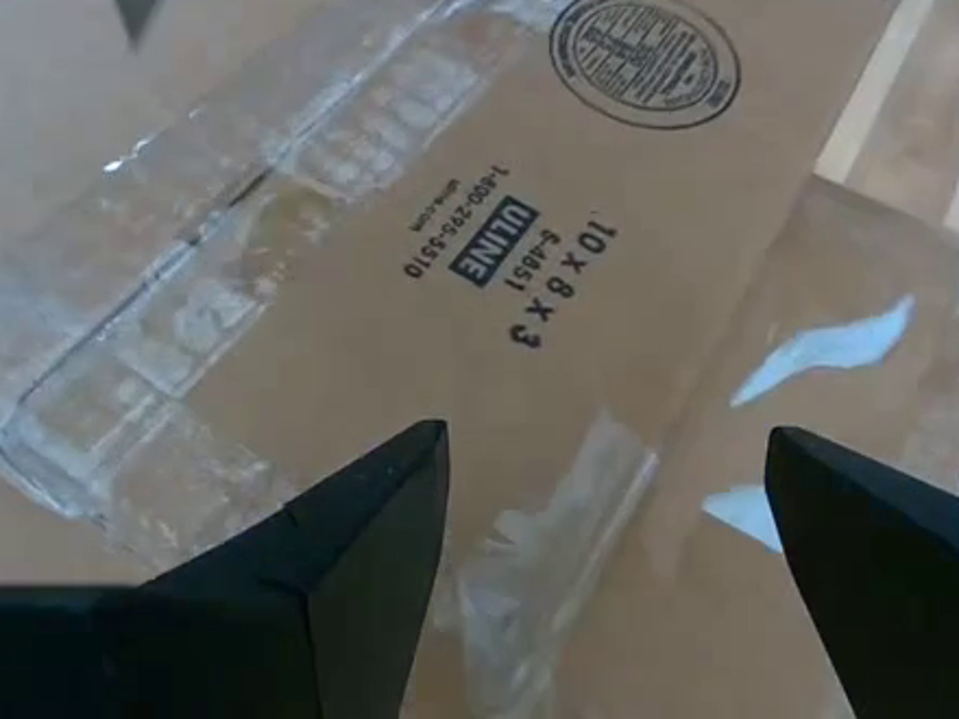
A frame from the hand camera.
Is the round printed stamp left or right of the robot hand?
right
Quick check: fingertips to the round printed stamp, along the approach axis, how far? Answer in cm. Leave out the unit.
11.4
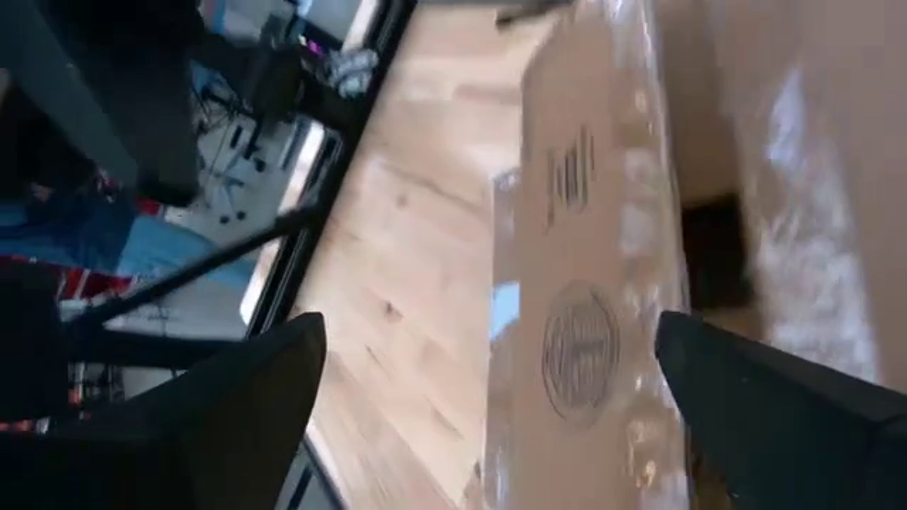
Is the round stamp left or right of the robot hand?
right
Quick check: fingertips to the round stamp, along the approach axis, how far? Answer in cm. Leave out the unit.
6.4
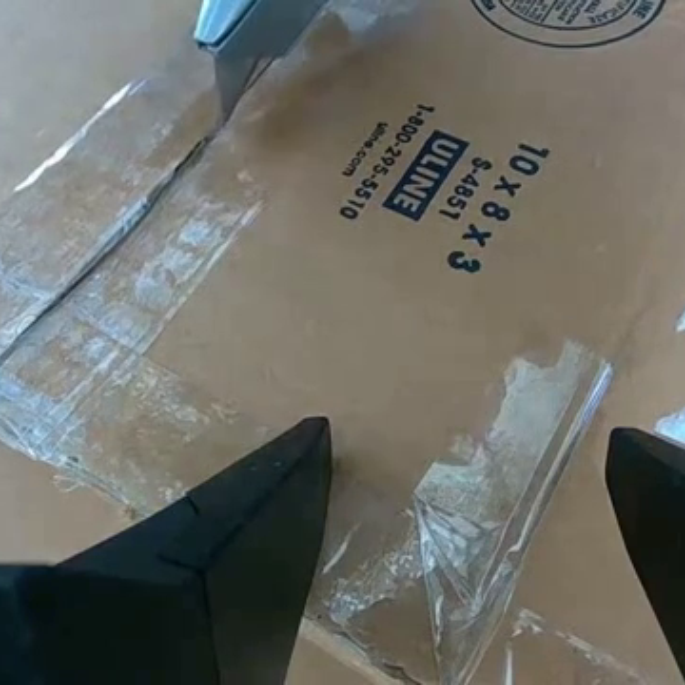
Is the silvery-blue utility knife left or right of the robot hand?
left
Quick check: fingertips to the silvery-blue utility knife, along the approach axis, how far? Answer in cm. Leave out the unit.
5.0
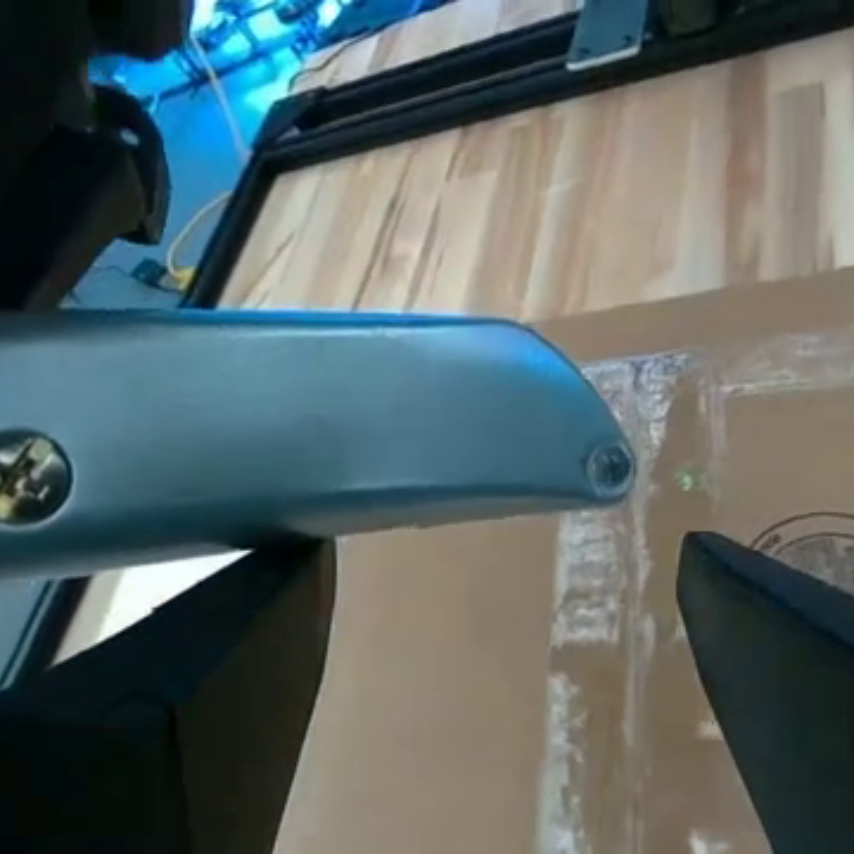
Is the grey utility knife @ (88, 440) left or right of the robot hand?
left
